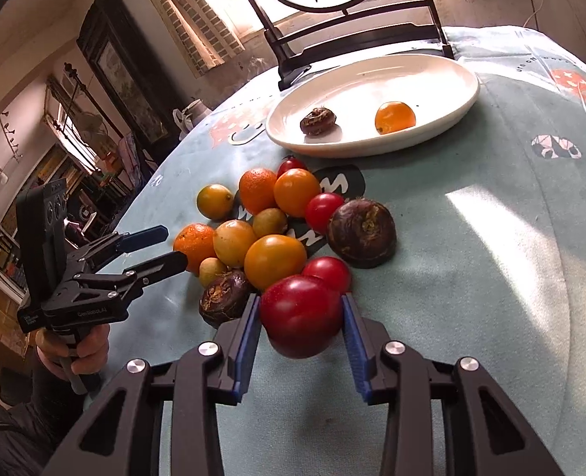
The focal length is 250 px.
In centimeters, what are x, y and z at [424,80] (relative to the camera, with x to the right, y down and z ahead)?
(17.0, -20.7, 25.1)

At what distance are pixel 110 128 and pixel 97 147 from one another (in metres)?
0.89

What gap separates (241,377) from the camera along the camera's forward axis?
0.240 feet

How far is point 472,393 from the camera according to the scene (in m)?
0.05

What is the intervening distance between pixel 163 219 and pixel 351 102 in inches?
12.30

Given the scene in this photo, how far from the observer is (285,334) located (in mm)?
102

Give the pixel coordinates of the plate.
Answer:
(463, 92)

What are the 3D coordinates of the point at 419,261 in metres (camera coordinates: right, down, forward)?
(0.073, 0.014, 0.134)

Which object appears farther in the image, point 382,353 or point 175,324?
point 175,324

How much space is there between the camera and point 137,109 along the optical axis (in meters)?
1.38

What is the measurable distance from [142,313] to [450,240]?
11.66 inches

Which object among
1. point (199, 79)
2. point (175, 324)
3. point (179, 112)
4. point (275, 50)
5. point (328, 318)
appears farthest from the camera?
point (199, 79)

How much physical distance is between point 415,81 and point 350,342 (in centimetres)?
32.8

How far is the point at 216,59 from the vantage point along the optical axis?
96.6 cm

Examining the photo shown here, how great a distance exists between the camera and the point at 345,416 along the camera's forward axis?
4.02 inches

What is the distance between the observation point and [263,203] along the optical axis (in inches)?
8.25

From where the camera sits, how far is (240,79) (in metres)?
1.20

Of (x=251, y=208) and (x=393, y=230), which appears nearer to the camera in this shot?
(x=393, y=230)

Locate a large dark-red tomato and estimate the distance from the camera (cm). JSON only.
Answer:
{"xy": [300, 316], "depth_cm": 10.2}
